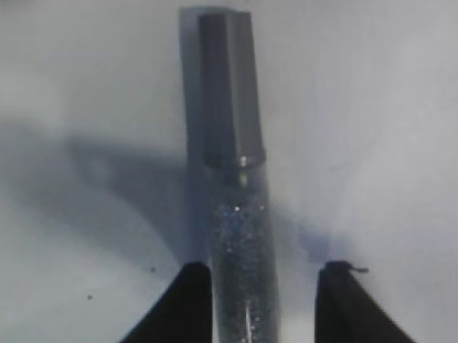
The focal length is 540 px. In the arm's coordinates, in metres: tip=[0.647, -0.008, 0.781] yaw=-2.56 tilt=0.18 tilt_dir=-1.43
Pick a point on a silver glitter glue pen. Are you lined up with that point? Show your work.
Silver glitter glue pen: pixel (238, 244)
Going straight down, the gripper lands at: (263, 291)
Error right in the image ≈ -0.007 m
Error up in the image ≈ 0.012 m
Image right, in the arm's axes = (cos(yaw), sin(yaw)) = (cos(-2.56), sin(-2.56)) = (-0.836, -0.549)
Image up, in the arm's axes = (-sin(yaw), cos(yaw)) = (0.549, -0.836)
Move = error right × image right + error up × image up = -0.007 × (-0.836, -0.549) + 0.012 × (0.549, -0.836) = (0.012, -0.006) m
Target = tip + move = (0.647, -0.008) + (0.012, -0.006) = (0.659, -0.014) m
Distance to move = √(0.012² + (-0.006)²) = 0.013 m
Lined up (within 0.02 m)? 0.013 < 0.02, so yes
